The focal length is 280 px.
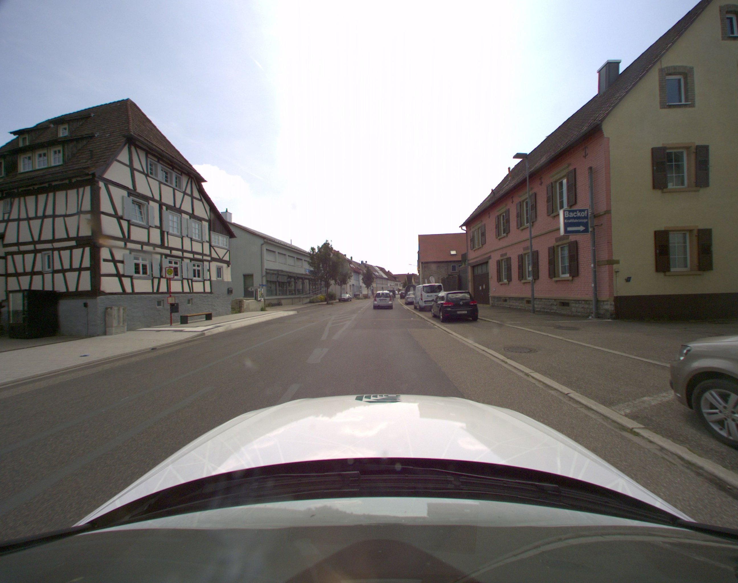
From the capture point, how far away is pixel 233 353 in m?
7.25

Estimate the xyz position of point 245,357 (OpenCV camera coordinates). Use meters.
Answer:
(-3.16, 1.63, 6.76)

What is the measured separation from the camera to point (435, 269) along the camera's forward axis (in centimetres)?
5389

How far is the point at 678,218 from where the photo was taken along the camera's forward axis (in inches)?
407

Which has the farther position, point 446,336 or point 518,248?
point 518,248

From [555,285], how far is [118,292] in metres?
20.2

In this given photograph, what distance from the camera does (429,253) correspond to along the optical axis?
181ft

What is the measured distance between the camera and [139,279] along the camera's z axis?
43.5ft

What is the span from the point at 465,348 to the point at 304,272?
4014cm

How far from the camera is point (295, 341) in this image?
874cm

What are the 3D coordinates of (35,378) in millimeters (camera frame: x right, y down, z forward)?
(-7347, 1891, 5991)

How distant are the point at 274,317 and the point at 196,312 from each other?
15.3 feet

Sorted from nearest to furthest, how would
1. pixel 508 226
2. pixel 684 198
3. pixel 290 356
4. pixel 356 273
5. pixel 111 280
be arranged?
pixel 290 356
pixel 684 198
pixel 111 280
pixel 508 226
pixel 356 273

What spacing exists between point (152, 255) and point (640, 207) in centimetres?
2173

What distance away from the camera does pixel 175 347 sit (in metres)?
9.13

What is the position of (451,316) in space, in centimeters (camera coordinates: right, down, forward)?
(358, 121, 1275)

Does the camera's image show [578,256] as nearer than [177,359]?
No

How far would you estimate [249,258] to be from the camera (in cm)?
3305

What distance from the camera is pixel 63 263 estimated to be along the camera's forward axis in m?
11.9

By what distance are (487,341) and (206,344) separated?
903 cm

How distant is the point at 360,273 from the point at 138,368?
70.0m

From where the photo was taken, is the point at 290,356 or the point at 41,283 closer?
the point at 290,356

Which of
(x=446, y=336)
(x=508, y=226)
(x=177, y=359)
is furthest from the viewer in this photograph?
(x=508, y=226)
